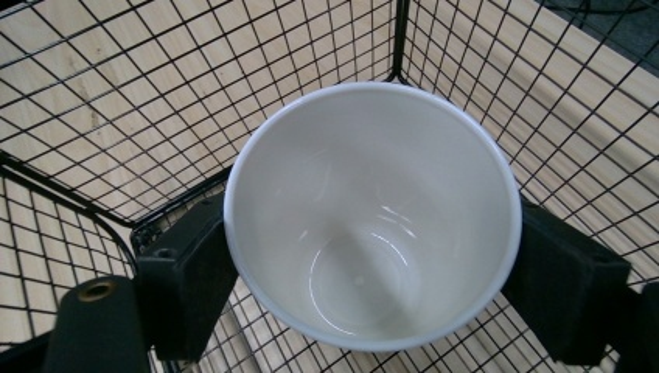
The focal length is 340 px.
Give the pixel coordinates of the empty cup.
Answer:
[373, 216]

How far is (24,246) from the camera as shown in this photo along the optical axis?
8.39 inches

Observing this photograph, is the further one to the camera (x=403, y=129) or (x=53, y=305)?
(x=53, y=305)

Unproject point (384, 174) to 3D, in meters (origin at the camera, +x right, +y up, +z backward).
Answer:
(0.018, 0.004, -0.109)

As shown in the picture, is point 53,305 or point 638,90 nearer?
point 53,305

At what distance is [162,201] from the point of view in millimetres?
217

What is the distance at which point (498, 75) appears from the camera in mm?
237

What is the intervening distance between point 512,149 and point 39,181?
0.253 m

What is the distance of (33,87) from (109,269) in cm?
18.8

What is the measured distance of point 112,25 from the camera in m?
0.303

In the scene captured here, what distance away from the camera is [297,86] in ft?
0.825

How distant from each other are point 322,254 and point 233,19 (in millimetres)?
244

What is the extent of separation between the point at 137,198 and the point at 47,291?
0.236 feet

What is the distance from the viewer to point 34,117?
262 millimetres

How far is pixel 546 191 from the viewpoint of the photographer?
19.7 centimetres

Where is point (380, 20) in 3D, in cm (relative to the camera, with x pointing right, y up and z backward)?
(4.2, 13.4, -27.4)

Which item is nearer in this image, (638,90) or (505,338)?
(505,338)

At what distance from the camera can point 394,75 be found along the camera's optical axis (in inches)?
9.29
